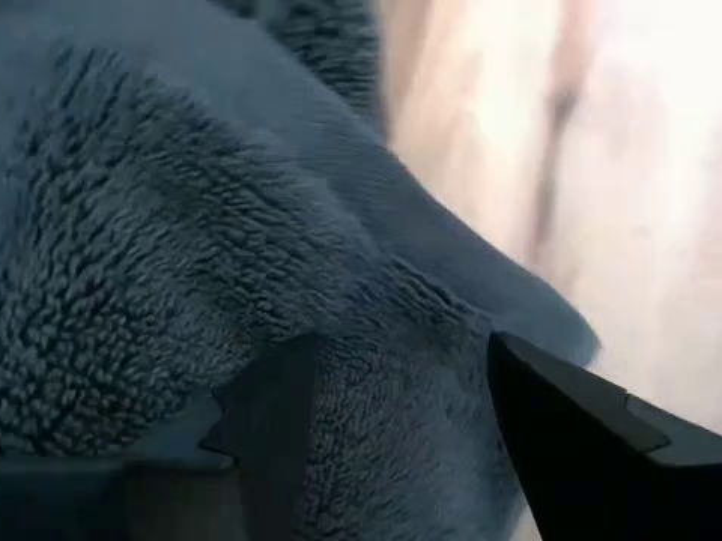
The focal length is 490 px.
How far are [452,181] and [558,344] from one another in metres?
0.06

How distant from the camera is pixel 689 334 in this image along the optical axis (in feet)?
0.45

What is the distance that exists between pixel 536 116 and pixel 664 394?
94 mm

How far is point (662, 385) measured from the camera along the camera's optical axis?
0.13 metres

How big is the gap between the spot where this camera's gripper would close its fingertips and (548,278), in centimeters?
6.1

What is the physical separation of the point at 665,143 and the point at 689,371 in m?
0.07

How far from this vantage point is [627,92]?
0.16m

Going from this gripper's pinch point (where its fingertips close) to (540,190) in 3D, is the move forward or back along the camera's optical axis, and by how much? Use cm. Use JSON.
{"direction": "forward", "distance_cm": 4.6}

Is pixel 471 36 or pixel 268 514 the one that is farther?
pixel 471 36

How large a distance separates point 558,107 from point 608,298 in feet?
0.22

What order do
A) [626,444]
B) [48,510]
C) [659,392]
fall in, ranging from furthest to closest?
[659,392] → [626,444] → [48,510]

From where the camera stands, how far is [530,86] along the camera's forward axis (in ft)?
0.55

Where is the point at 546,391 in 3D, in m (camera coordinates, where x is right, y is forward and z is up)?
(0.030, 0.079, -0.020)

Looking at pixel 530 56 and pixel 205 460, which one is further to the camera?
pixel 530 56

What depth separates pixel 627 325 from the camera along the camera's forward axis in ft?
0.46

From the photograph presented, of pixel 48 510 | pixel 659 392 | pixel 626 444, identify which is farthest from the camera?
pixel 659 392

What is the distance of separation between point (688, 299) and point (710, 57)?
0.278 feet

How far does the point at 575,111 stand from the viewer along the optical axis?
162 mm

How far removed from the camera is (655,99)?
159 mm

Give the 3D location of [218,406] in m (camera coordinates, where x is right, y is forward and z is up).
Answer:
(-0.020, 0.068, -0.019)

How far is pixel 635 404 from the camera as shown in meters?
0.07

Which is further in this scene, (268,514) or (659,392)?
(659,392)

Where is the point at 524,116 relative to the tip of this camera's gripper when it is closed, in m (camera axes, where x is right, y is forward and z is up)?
(0.044, 0.055, 0.071)

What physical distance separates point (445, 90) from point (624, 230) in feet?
0.25

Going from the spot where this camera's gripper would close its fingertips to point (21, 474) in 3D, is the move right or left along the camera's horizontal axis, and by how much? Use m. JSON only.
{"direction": "left", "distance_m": 0.035}

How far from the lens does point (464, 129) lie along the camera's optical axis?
16.5 centimetres

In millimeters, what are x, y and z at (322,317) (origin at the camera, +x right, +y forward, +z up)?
(-10, 124, -12)
